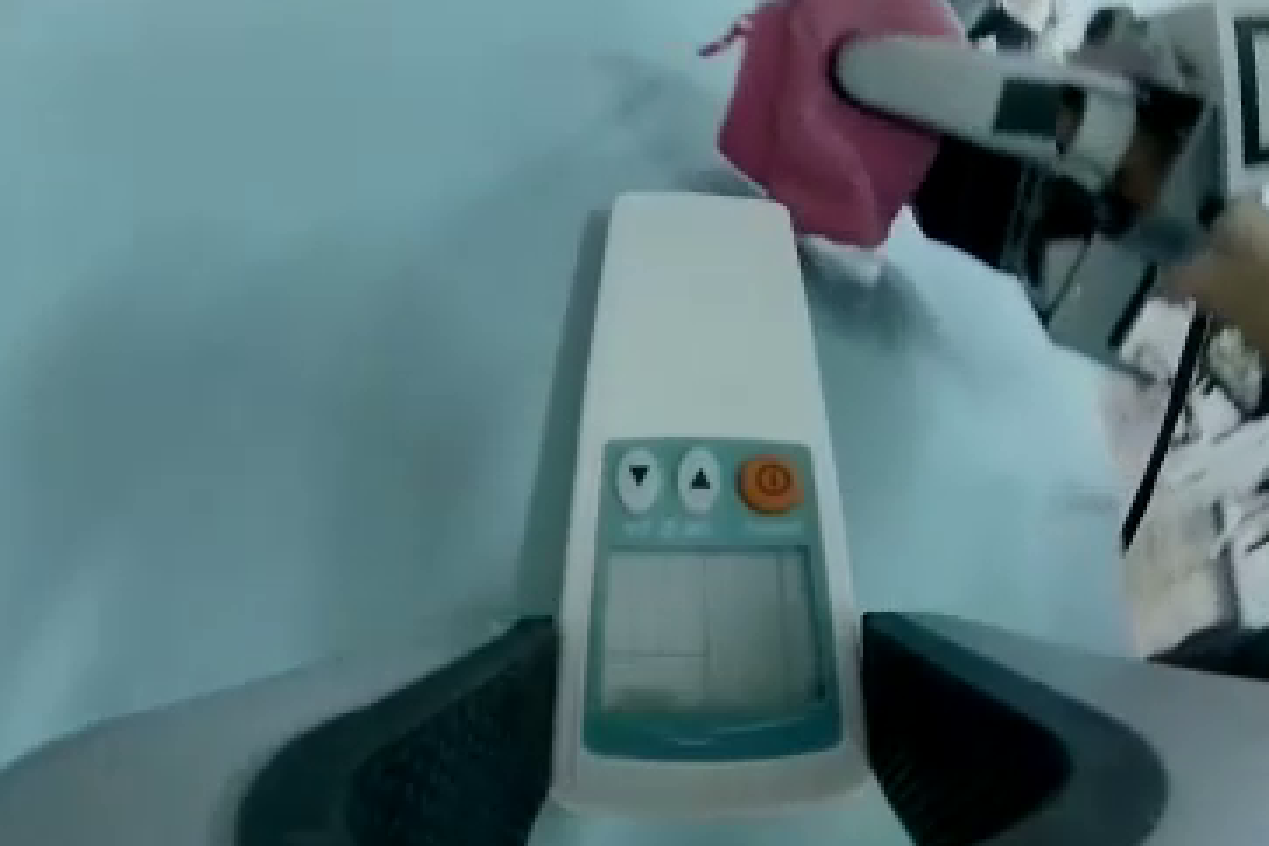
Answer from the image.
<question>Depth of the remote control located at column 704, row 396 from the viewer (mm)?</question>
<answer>105 mm</answer>
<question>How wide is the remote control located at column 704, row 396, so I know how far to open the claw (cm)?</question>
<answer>5.1 cm</answer>
